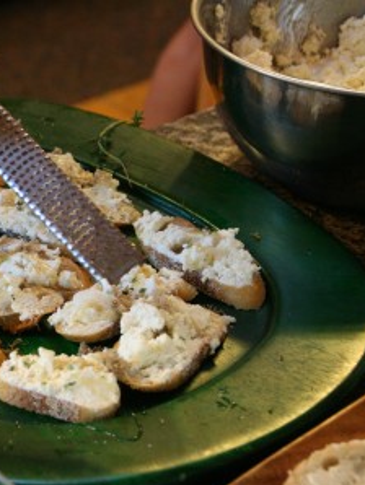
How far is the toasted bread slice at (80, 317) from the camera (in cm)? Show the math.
Edges: (48, 317), (120, 317)
Actual span ≈ 4.5 cm
Apparent span = 120 - 48 = 72 px
Focal length ≈ 1230 px
Distance from the camera = focal length * actual span / apparent span = 1230 * 4.5 / 72 = 76.9 cm
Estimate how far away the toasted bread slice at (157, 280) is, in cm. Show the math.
Edges: (117, 287), (197, 290)
Actual span ≈ 5.1 cm
Apparent span = sqrt((197 - 117)^2 + (290 - 287)^2) = 80 px
Distance from the camera = focal length * actual span / apparent span = 1230 * 5.1 / 80 = 78.4 cm
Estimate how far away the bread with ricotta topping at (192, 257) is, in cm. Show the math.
Edges: (135, 221), (266, 293)
Actual span ≈ 10.0 cm
Apparent span = sqrt((266 - 135)^2 + (293 - 221)^2) = 149 px
Distance from the camera = focal length * actual span / apparent span = 1230 * 10.0 / 149 = 82.6 cm
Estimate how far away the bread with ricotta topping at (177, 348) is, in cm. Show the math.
Edges: (178, 297), (139, 391)
Actual span ≈ 6.1 cm
Apparent span = sqrt((178 - 139)^2 + (391 - 297)^2) = 102 px
Distance from the camera = focal length * actual span / apparent span = 1230 * 6.1 / 102 = 73.6 cm
